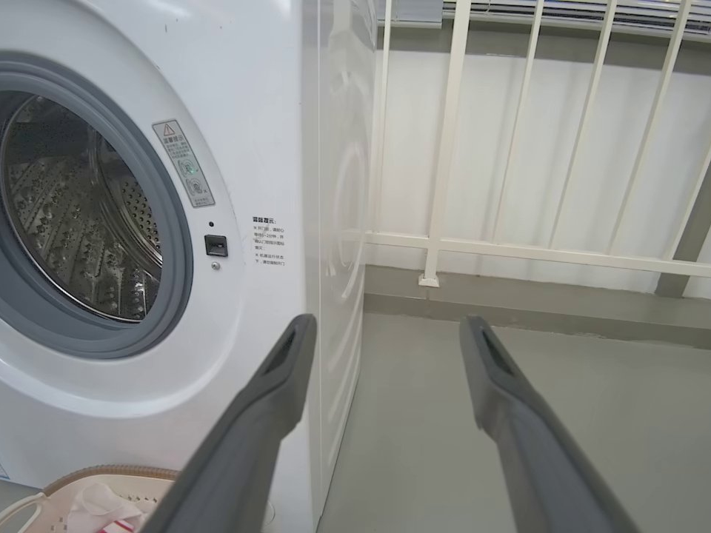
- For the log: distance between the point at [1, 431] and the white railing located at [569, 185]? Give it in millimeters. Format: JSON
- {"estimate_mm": 1469}
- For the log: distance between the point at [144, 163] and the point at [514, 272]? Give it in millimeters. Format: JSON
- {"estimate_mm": 1350}
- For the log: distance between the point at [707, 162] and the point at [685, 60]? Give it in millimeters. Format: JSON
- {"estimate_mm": 328}
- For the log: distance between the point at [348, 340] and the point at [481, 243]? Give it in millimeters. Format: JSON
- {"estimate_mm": 788}
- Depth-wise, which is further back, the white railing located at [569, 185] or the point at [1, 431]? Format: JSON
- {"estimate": "white railing located at [569, 185]"}
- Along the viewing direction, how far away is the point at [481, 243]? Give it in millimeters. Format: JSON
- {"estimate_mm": 1275}
